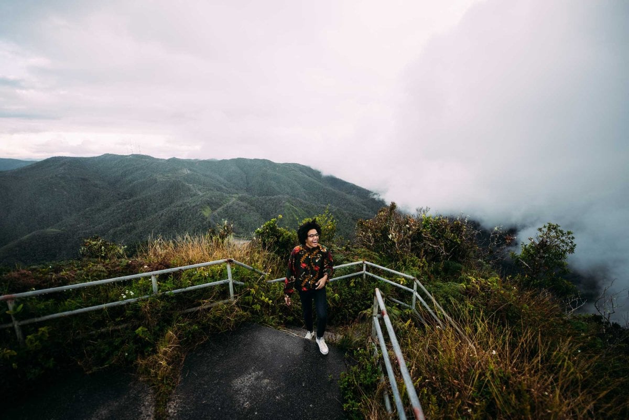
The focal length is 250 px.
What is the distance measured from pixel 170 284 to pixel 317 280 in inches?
89.1

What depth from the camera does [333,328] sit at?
4801 mm

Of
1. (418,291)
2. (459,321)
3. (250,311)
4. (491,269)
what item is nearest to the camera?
(459,321)

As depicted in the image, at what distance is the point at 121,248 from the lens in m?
6.83

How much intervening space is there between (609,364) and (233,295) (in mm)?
4829

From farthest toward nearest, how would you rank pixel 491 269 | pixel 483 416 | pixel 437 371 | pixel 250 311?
pixel 491 269, pixel 250 311, pixel 437 371, pixel 483 416

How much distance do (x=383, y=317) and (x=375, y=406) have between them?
885 mm

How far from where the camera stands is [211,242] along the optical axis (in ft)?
22.5

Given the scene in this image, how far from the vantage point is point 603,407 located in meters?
2.09

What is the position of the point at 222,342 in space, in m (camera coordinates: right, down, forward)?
(-1.33, 1.91, 3.64)

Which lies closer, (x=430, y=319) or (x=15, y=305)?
(x=15, y=305)

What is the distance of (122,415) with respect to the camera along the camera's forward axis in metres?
2.52

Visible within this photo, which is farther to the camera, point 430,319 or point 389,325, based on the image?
point 430,319

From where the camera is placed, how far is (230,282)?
4141 millimetres

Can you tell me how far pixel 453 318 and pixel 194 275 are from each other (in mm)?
4471

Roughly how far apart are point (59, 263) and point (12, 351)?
2.69m

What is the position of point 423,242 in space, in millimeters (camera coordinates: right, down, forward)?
(3351, 1009, 7766)

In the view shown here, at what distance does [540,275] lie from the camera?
13.9m

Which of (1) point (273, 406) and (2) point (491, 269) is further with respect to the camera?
(2) point (491, 269)

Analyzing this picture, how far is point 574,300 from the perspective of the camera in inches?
225

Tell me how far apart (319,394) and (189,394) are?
4.80ft

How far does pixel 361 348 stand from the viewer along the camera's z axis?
347cm

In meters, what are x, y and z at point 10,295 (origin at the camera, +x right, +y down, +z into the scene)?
(-3.28, 0.92, 2.72)
